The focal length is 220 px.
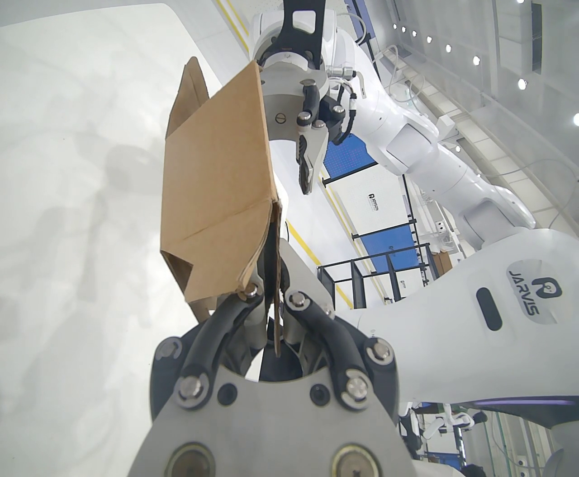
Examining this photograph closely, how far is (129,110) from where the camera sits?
0.311m

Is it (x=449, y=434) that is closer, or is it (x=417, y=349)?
(x=417, y=349)

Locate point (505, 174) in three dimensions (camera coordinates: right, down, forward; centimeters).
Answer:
(412.3, -123.1, 360.1)

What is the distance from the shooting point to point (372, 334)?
0.481 metres

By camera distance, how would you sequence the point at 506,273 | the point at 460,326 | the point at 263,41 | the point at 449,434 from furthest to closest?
1. the point at 449,434
2. the point at 460,326
3. the point at 506,273
4. the point at 263,41

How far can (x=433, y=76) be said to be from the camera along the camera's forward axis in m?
4.686

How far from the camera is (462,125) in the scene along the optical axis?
4328 mm

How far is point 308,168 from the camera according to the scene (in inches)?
5.31

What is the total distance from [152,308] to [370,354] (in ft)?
0.942

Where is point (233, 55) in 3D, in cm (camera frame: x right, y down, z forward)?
(-42.1, -180.8, 200.5)

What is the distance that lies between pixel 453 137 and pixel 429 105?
3.132ft

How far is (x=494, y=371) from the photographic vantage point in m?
0.287

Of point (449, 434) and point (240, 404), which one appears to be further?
point (449, 434)

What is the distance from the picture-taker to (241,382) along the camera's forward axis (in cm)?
6.0

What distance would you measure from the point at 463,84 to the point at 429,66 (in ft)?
3.346

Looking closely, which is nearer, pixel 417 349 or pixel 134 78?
pixel 134 78

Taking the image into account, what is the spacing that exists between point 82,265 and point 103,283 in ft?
0.094

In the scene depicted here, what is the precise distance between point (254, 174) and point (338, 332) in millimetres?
76

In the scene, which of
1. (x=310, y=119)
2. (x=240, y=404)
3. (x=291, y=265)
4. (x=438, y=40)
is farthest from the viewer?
(x=438, y=40)

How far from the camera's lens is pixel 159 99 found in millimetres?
367

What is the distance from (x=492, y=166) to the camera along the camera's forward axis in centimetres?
380.1

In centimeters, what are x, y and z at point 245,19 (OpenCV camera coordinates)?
(-33.4, -241.7, 219.0)

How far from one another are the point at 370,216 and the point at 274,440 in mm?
4104
